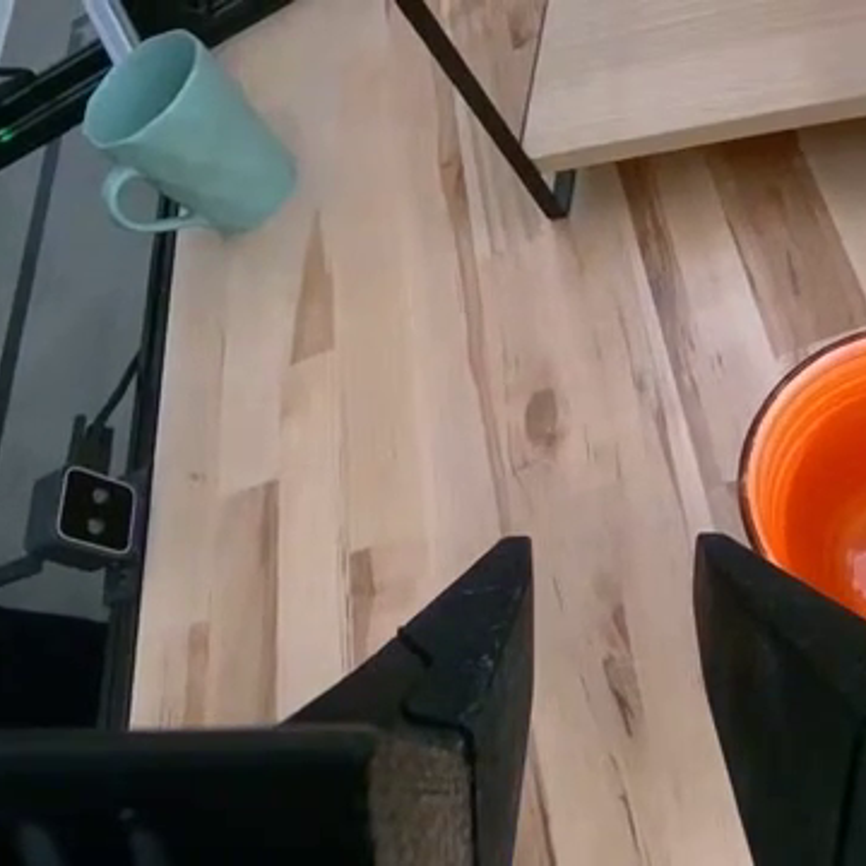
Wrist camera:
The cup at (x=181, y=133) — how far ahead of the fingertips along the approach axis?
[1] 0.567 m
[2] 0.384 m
2
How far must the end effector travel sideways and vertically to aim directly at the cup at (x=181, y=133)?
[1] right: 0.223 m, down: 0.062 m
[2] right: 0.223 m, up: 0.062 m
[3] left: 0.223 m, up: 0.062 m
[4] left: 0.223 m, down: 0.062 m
3
